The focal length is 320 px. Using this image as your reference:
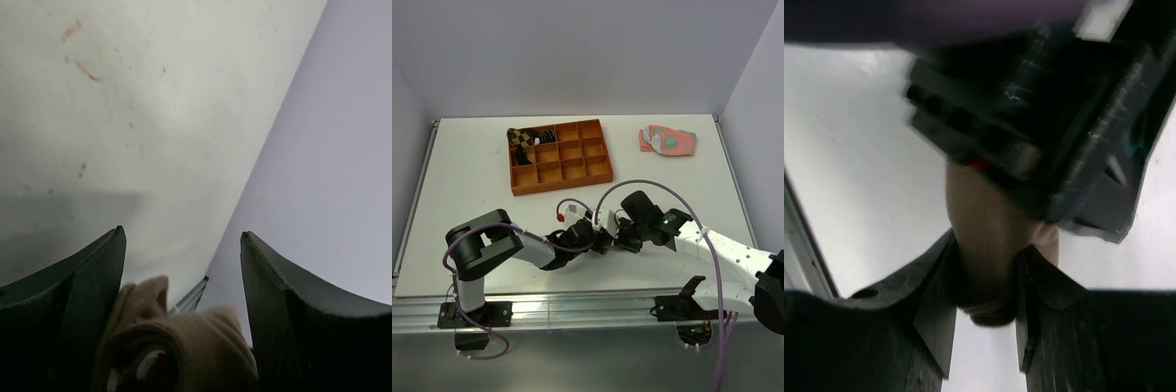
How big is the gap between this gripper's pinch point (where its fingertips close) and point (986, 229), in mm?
36

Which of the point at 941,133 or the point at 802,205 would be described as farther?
the point at 802,205

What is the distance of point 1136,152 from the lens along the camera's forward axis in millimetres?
119

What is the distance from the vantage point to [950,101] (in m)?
0.100

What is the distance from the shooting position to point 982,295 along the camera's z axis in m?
0.120

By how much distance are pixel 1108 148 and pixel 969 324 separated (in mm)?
198

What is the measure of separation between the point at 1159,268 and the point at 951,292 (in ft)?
0.620

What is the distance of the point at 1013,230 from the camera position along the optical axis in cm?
11.5

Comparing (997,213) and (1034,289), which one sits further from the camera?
(997,213)

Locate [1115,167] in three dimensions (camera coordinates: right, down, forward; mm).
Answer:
(50, -11, 117)

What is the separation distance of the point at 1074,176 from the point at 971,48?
4.5 centimetres

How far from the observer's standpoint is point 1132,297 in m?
0.033

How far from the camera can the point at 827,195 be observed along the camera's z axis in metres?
0.210

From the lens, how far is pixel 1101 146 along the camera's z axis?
0.269ft

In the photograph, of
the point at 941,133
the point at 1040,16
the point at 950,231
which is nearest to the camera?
the point at 1040,16

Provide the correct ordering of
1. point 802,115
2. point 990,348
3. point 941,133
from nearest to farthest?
point 941,133
point 802,115
point 990,348

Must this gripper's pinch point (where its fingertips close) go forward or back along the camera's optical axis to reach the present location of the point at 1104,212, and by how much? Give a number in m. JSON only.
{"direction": "back", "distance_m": 0.023}

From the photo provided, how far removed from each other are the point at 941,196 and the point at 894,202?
1.20 inches

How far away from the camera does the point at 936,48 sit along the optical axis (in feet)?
0.295

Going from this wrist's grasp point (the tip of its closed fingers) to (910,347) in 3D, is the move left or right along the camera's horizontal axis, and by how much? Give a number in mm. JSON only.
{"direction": "left", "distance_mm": 17}

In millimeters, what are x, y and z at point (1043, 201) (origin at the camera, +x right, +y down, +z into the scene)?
(17, 1, 85)

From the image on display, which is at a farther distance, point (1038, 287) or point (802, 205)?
point (802, 205)

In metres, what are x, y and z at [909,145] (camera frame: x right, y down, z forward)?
(-0.044, -0.032, 0.202)

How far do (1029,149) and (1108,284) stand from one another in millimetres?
191

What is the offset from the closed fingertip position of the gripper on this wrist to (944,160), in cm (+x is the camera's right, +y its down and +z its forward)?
(-2.5, -4.0, 5.6)

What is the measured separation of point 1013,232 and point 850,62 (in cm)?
14.4

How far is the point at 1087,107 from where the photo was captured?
0.267 ft
